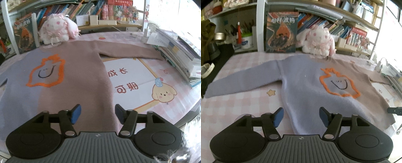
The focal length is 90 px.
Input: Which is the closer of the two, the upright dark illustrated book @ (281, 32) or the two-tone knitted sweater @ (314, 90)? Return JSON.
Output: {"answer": "two-tone knitted sweater"}
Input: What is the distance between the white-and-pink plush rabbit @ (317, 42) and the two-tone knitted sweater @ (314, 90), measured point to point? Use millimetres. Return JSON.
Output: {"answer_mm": 317}
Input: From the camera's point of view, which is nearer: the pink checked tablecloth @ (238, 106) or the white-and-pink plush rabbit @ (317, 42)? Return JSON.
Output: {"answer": "pink checked tablecloth"}
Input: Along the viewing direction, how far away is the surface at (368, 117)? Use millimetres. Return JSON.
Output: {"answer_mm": 197}
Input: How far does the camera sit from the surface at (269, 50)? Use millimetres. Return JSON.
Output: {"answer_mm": 457}
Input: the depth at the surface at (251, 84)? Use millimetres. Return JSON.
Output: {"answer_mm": 272}
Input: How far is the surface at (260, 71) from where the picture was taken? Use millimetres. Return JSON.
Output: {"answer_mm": 323}
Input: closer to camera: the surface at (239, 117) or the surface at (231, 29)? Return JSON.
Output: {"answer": "surface at (239, 117)"}
